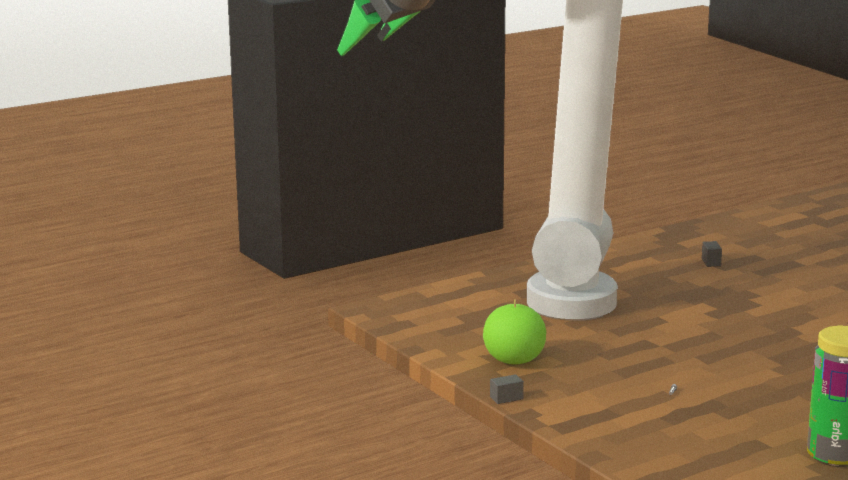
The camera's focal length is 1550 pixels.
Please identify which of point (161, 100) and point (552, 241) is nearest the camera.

Point (552, 241)

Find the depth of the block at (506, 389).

Approx. 1.89 metres

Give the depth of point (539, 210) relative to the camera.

Approx. 4.92 metres

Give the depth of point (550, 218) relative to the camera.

Approx. 2.14 metres

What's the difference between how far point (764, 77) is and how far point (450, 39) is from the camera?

Approx. 2.16 metres

